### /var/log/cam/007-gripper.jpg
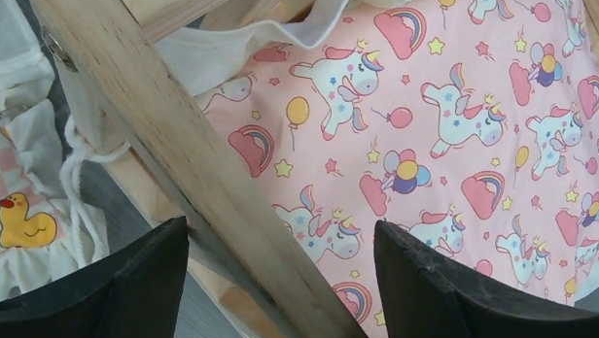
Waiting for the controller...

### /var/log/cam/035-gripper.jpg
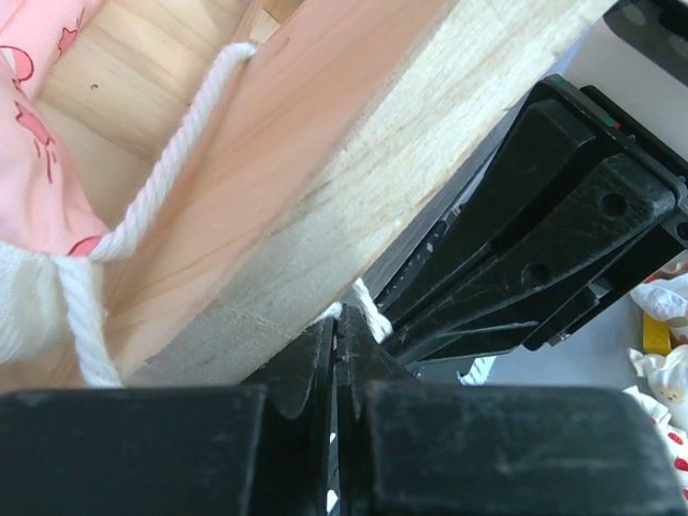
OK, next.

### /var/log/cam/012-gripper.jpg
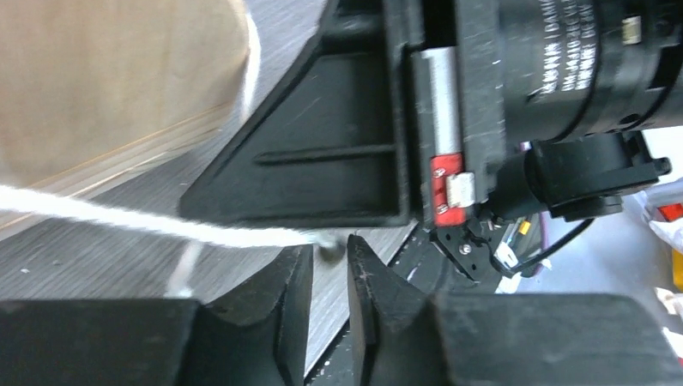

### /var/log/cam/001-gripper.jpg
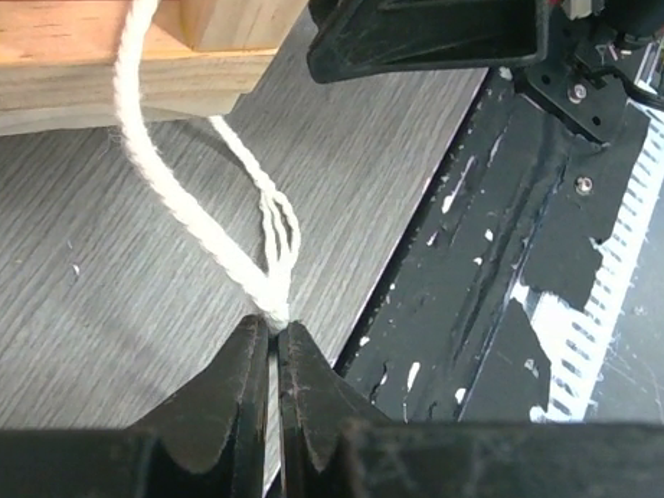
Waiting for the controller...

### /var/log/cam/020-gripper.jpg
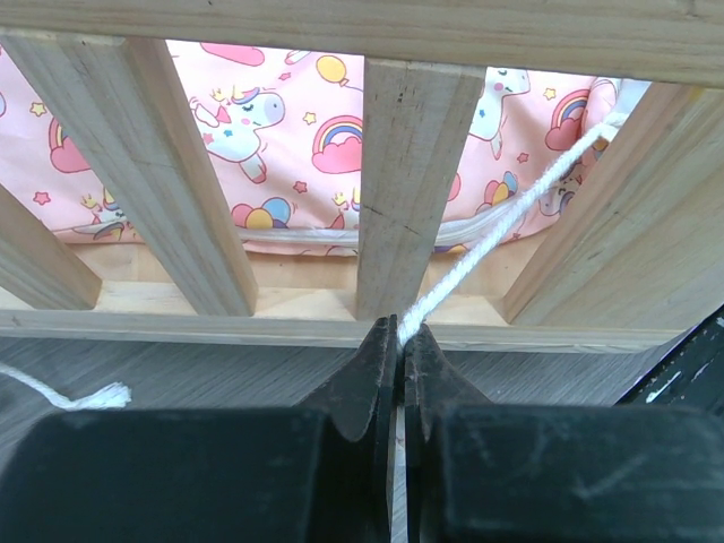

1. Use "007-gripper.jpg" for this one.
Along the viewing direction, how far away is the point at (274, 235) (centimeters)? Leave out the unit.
10.7
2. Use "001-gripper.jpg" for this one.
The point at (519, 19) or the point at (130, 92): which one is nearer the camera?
point at (130, 92)
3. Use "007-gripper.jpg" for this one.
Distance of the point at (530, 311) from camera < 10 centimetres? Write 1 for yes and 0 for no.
1
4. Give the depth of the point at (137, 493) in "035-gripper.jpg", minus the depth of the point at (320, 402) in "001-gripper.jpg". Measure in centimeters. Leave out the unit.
-6.0
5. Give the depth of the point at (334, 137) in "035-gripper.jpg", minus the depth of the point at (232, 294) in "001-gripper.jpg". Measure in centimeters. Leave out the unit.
-21.1
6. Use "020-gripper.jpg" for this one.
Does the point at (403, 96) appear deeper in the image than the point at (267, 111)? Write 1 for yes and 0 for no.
0
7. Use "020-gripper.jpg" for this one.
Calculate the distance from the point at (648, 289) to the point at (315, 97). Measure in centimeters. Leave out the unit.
18.0
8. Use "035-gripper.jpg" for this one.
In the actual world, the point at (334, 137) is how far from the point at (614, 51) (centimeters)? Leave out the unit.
13.6
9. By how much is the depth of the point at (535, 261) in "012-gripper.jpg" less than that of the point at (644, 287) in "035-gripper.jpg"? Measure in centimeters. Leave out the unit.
30.9
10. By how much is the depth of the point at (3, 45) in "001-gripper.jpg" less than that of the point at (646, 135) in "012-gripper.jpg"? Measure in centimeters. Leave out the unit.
13.5
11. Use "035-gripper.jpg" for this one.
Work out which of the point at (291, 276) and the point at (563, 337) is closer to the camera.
point at (291, 276)
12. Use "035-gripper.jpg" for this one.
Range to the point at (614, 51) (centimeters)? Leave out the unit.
15.0
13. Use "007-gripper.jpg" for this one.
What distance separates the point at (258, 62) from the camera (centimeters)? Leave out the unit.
25.0
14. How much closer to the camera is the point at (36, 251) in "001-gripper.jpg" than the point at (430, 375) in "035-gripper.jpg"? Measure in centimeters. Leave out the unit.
12.2
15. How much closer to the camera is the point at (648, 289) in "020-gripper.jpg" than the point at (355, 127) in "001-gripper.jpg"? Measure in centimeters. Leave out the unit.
12.7
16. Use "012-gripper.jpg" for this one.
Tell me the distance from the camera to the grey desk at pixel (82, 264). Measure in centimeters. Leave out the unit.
21.5
